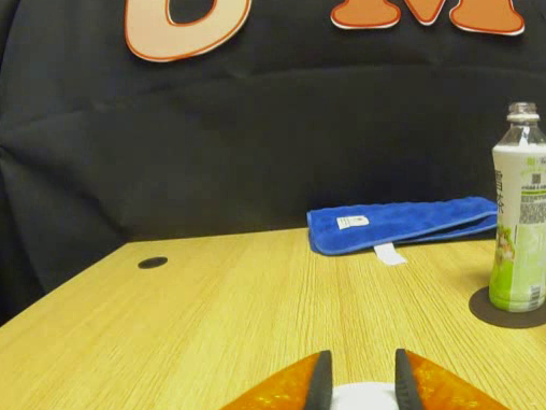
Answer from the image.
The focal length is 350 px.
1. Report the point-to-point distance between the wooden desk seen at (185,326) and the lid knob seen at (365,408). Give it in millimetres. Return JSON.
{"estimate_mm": 304}
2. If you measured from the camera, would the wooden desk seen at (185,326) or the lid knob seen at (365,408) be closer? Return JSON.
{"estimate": "lid knob"}
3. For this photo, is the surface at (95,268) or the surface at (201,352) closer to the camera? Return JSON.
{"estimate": "surface at (201,352)"}
